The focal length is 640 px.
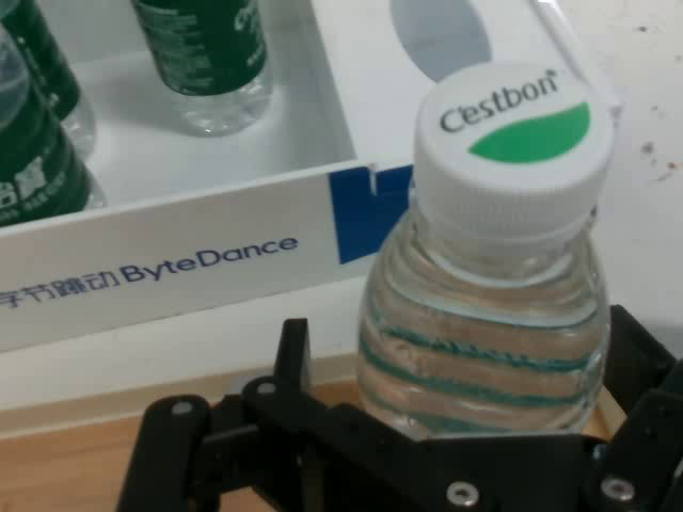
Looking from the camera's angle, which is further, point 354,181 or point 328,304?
point 328,304

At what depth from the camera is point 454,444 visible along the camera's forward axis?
11.5 centimetres

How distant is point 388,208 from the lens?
10.73 inches

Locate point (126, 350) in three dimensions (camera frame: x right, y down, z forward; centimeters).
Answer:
(-9.7, 4.3, 29.2)

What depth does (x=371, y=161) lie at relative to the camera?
0.25 m

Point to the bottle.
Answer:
(487, 320)

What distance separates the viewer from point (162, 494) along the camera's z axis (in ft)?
0.34

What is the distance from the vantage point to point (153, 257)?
267 millimetres

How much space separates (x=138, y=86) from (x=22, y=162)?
144 mm

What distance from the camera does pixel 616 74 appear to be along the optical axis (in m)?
0.38

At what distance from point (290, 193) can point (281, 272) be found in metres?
0.05

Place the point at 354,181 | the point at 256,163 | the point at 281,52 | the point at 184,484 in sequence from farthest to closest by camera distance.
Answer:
the point at 281,52
the point at 256,163
the point at 354,181
the point at 184,484

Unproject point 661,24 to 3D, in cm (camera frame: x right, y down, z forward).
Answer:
(19.8, -14.4, 40.3)

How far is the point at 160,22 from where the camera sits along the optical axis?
1.006ft

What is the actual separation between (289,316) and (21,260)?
0.11 metres

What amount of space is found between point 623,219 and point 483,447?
0.789 feet

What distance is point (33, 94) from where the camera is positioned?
26.0 centimetres

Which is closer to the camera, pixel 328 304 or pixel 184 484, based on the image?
pixel 184 484
